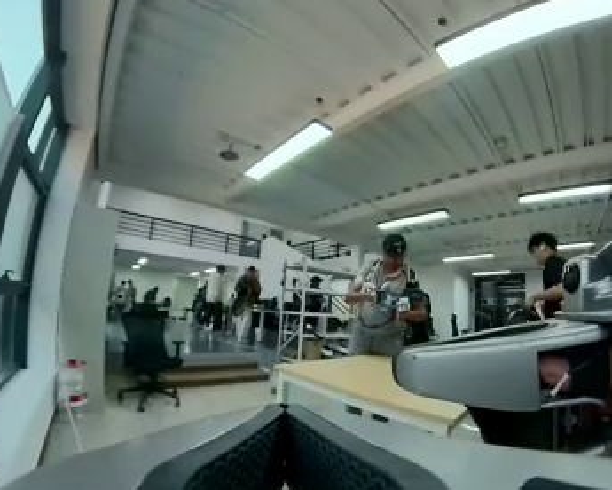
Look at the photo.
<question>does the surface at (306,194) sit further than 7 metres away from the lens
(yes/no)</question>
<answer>no</answer>
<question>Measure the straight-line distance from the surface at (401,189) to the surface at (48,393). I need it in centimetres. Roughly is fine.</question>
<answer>454 centimetres</answer>
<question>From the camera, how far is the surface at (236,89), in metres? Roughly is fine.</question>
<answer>2.13 metres</answer>
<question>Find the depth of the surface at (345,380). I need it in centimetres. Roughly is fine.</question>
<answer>121 centimetres</answer>
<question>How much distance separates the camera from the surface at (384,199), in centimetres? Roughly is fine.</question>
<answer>418 centimetres</answer>
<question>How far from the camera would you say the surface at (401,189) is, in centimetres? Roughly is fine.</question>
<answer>383 centimetres</answer>
